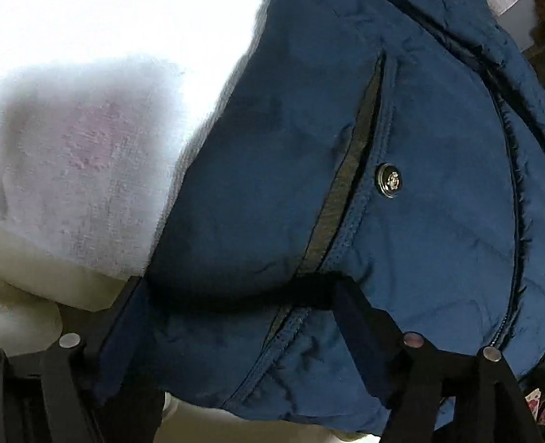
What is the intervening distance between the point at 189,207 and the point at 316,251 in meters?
0.058

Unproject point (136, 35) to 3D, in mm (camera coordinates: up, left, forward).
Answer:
(108, 77, 136)

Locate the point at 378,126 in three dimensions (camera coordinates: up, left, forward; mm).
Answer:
(48, -56, 143)

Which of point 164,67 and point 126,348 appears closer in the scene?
point 126,348

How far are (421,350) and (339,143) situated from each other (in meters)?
0.097

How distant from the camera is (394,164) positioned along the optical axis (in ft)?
0.474

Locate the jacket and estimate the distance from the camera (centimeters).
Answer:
[409, 185], 14.9 centimeters

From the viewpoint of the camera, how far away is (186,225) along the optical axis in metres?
0.122

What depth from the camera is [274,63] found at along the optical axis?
140mm

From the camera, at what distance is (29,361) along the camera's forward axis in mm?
57

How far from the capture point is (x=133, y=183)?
13.0cm

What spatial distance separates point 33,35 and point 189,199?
6.06 inches

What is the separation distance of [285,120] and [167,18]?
0.105 meters

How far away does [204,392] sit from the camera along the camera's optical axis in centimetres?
11.7

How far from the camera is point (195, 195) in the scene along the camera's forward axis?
0.123 metres

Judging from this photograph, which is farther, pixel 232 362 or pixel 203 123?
pixel 203 123

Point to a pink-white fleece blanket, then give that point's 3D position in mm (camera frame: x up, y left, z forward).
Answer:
(69, 39), at (107, 117, 121)

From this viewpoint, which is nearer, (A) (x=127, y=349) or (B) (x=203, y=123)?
(A) (x=127, y=349)

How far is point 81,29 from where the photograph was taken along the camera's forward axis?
0.409 ft
